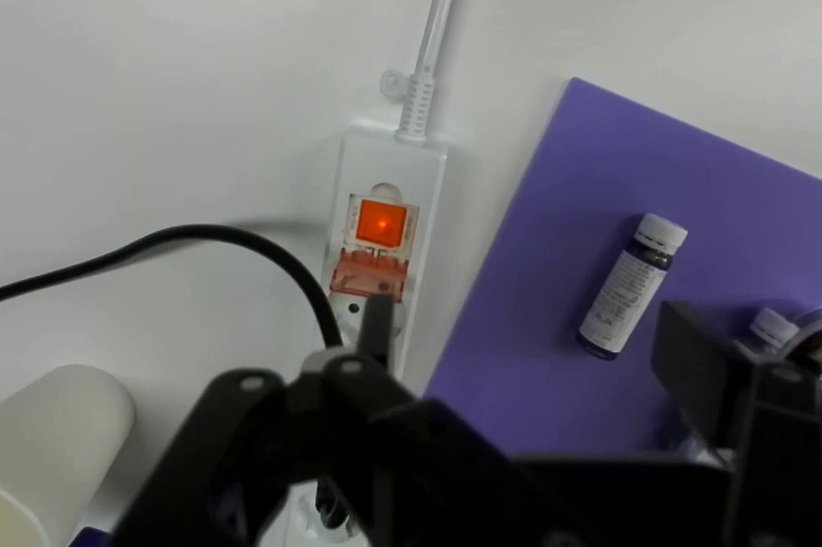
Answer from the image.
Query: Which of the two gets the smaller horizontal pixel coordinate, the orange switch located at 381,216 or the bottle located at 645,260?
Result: The orange switch.
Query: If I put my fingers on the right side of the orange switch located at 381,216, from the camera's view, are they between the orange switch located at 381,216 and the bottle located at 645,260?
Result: Yes.
